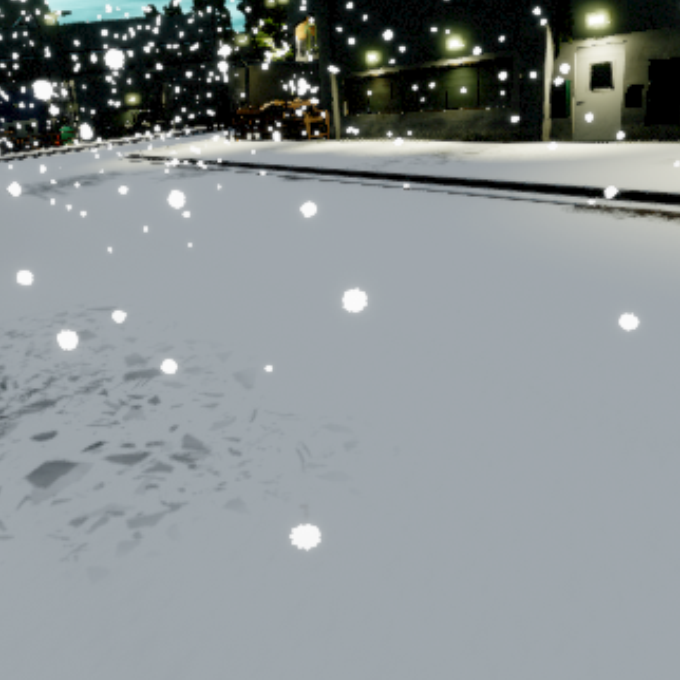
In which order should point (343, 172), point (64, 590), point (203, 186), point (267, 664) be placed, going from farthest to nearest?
point (203, 186)
point (343, 172)
point (64, 590)
point (267, 664)

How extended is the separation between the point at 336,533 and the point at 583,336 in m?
3.83

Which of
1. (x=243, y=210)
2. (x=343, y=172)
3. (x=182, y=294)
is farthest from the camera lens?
(x=343, y=172)

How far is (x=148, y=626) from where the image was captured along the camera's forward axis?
346cm

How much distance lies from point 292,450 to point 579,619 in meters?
2.28

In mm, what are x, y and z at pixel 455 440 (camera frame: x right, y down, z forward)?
(809, 740, 5162)

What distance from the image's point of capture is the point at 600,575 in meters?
3.78

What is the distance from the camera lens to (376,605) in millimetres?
3572

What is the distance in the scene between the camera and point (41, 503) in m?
4.55

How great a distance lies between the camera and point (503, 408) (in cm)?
563

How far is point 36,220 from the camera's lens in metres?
17.6

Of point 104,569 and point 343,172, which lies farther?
point 343,172

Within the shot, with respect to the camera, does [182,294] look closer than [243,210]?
Yes

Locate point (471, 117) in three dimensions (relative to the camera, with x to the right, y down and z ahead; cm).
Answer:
(422, -745, 2357)

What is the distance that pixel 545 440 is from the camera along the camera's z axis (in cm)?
510

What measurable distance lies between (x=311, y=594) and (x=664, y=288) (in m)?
6.16

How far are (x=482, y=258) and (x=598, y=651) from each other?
7211mm

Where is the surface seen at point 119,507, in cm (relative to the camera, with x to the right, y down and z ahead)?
(-154, 116, 449)

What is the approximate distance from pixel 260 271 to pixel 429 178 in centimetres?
741

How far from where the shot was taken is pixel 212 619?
3486 mm

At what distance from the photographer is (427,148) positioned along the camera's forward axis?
2198cm

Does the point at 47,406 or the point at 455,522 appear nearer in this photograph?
the point at 455,522

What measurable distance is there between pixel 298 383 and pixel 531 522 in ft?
8.75
